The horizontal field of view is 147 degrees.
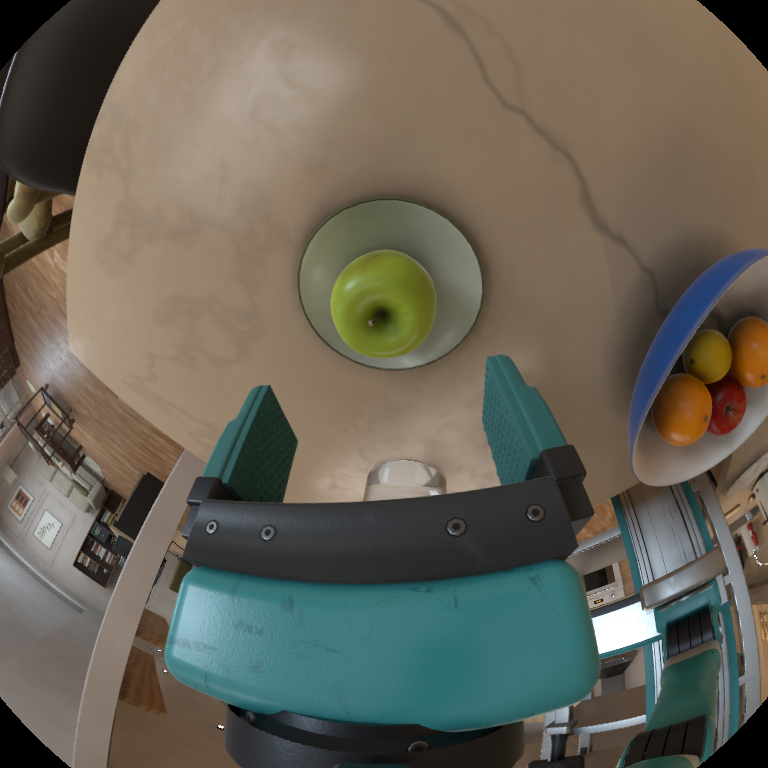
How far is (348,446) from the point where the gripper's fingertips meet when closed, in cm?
25.6

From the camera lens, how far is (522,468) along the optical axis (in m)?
0.081

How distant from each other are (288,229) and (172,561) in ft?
23.846

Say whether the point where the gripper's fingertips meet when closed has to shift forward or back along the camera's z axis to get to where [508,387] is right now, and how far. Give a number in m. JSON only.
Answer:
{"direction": "back", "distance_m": 0.033}

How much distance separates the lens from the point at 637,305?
0.675ft

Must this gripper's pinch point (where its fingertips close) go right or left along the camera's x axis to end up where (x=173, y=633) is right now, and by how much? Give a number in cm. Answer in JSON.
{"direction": "left", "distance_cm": 4.6}

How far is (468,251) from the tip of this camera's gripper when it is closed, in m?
0.140

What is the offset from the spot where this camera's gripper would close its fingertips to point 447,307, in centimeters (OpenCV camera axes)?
(5.3, -7.2, 10.4)

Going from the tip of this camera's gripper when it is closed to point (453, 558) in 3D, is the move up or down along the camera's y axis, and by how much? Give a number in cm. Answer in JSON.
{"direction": "down", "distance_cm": 2.6}

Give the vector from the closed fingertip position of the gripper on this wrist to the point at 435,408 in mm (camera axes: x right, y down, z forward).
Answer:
(56, 17, 184)

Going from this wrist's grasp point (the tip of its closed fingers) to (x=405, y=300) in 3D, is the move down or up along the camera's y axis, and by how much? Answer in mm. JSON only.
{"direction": "up", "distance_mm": 58}

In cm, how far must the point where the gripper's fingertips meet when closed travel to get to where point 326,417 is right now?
22.4

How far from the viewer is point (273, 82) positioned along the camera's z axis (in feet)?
0.425

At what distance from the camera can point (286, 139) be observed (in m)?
0.162

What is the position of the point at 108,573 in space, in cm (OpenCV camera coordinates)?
(-544.1, 374.3, 320.2)

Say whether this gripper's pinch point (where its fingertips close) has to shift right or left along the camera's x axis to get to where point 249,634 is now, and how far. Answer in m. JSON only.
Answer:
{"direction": "left", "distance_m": 0.026}

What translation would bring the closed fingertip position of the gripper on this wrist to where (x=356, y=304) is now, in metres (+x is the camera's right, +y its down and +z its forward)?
(-0.015, -0.057, 0.046)

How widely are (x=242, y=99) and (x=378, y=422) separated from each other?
34.8cm

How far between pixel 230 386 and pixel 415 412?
8.78 inches

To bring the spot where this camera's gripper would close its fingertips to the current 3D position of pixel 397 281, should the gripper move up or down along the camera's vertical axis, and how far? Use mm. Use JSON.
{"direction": "up", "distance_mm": 69}
